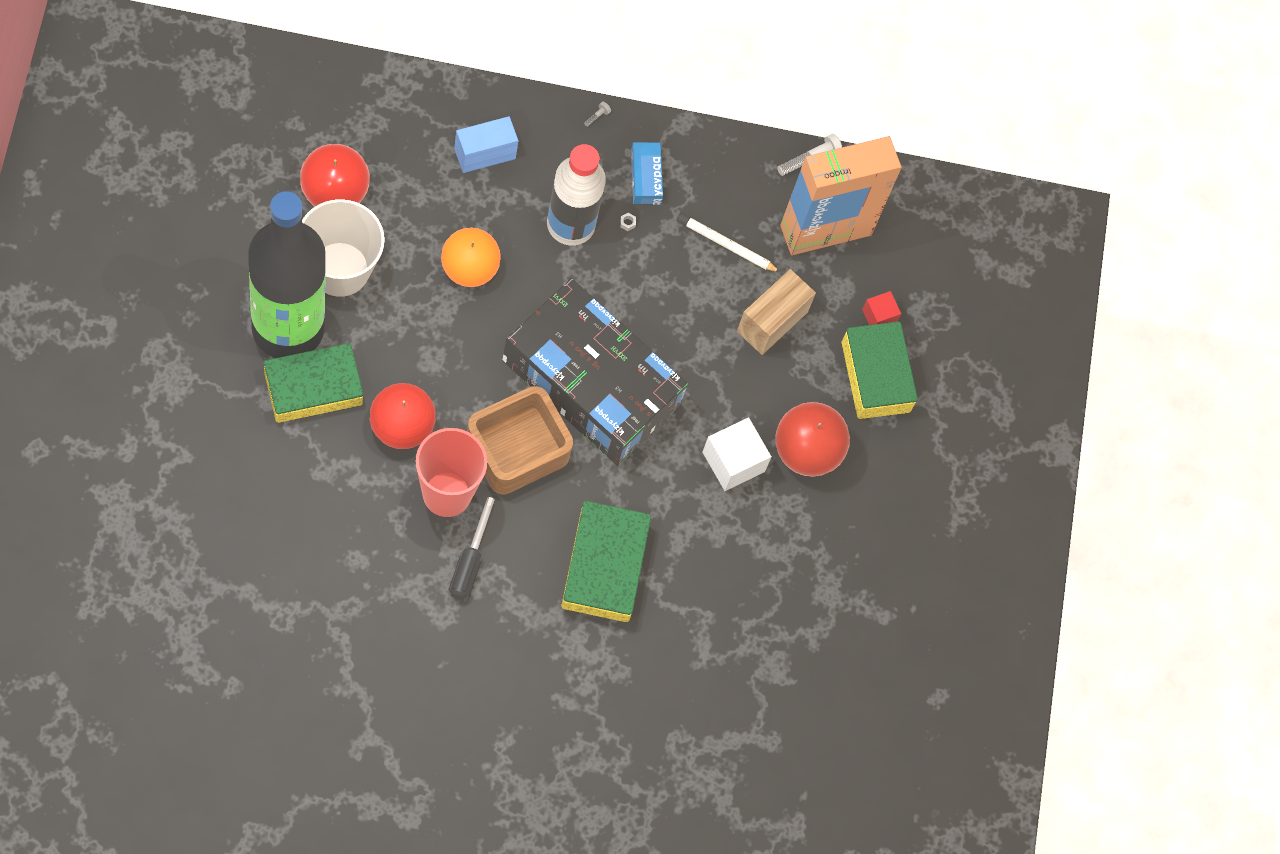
**Question:** Quick check: width of the block at (736, 454) in centimeters?
**Answer:** 6

**Question:** Quick check: width of the sponge at (313, 382) in centimeters?
**Answer:** 9

**Question:** how far away is the sponge at (313, 382) from the camera in this shot
Answer in centimeters.
**Answer:** 297

**Question:** I'm wondering how far the block at (736, 454) is from the sponge at (313, 382). Answer in centimeters.
**Answer:** 44

